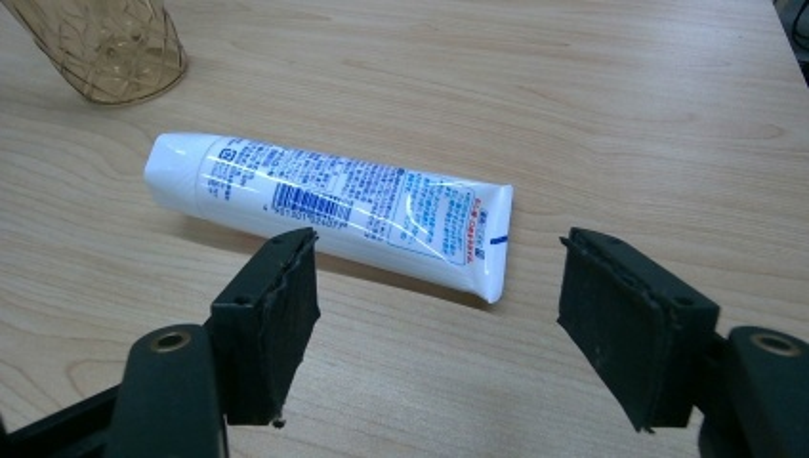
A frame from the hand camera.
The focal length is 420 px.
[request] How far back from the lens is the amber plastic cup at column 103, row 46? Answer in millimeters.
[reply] 234
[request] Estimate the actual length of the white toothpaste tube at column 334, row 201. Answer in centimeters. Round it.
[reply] 15
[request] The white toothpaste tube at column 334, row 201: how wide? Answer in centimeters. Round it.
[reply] 4
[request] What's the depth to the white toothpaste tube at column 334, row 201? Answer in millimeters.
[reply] 165
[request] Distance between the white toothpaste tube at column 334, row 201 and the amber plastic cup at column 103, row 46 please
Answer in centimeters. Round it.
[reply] 18
